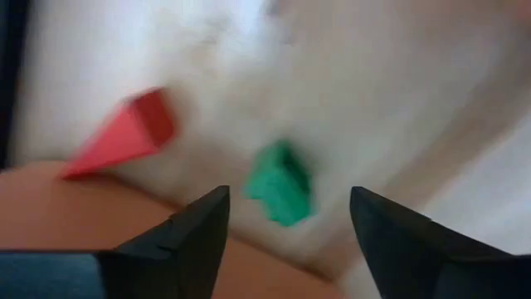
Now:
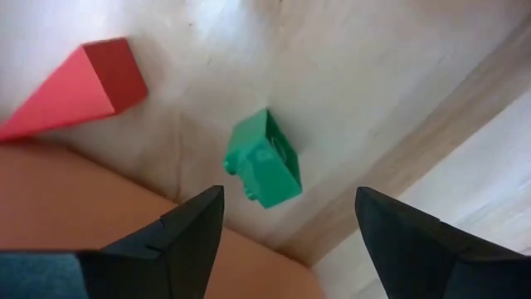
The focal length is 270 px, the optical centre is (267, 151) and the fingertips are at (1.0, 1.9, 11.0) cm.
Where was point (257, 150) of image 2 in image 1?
[275, 175]
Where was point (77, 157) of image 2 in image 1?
[127, 188]
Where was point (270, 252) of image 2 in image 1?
[294, 270]
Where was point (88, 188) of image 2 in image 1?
[135, 214]
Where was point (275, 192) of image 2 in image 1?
[293, 212]
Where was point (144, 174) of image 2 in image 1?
[180, 200]
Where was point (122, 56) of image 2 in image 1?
[159, 102]
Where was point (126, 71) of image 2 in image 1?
[162, 115]
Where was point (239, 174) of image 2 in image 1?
[261, 197]
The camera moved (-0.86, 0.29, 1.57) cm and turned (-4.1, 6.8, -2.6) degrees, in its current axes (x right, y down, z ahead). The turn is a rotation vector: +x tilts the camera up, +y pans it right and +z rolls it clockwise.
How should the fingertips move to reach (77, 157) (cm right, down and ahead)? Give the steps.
Same point in image 1: (127, 188)
Lens distortion: small
Without the rotation = (127, 188) rotated by (4.1, -6.8, 2.6) degrees = (83, 163)
Parallax in x = 83 - 77 = 6 px, too small to triangulate
Depth ≈ 13.3 cm
Right of the camera = (x - centre x) · depth / focal length = (77 - 267) · 13.3 / 270 = -9.4 cm
Down from the camera = (y - centre y) · depth / focal length = (157 - 151) · 13.3 / 270 = 0.3 cm
Offset = (right, down, depth) - fingertips = (-9.4, 0.3, 13.3) - (1.0, 1.9, 11.0) = (-10.4, -1.6, 2.3) cm
Would closing now pinch that exact spot? no
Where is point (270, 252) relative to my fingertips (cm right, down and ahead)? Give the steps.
Same point in image 1: (294, 270)
Lens distortion: small
Without the rotation = (294, 270) rotated by (4.1, -6.8, 2.6) degrees = (257, 248)
Parallax in x = 257 - 270 = -13 px
Pixels from centre = 257 - 267 = -10 px
Depth = (focal length · move right - pixels from centre · move ahead) / parallax = (270 · (-0.86) - (-10) · 1.57) / (-13) = (-232.2 - (-15.7)) / (-13) = -216.5 / (-13) = 16.7 cm
Right of the camera = (x - centre x) · depth / focal length = (270 - 267) · 16.7 / 270 = 0.2 cm
Down from the camera = (y - centre y) · depth / focal length = (252 - 151) · 16.7 / 270 = 6.2 cm
Offset = (right, down, depth) - fingertips = (0.2, 6.2, 16.7) - (1.0, 1.9, 11.0) = (-0.8, 4.3, 5.7) cm
Would closing now pinch that exact spot? no
